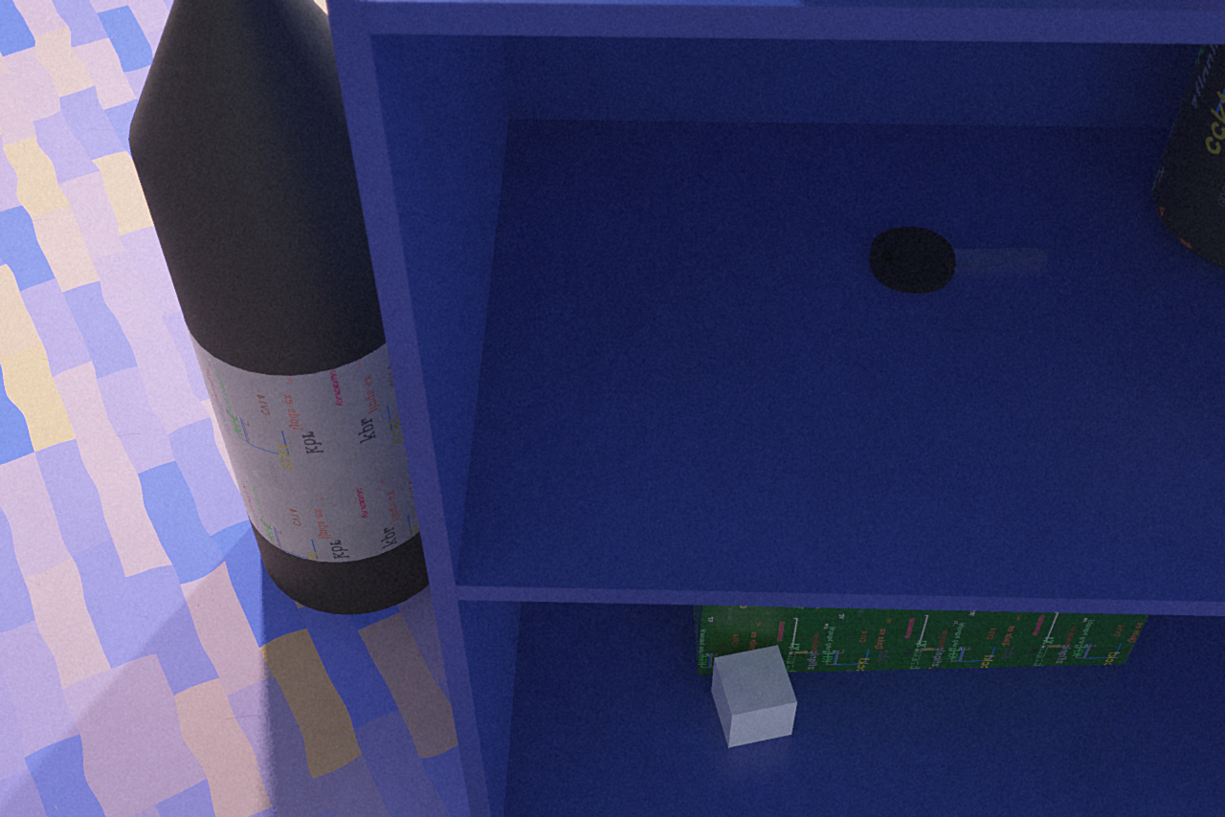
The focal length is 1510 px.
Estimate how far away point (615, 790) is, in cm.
58.5
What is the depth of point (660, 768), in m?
0.591
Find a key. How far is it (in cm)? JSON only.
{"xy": [932, 259], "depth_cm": 49.6}
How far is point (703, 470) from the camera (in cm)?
44.5
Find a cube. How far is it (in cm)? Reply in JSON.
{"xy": [753, 695], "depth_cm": 58.2}
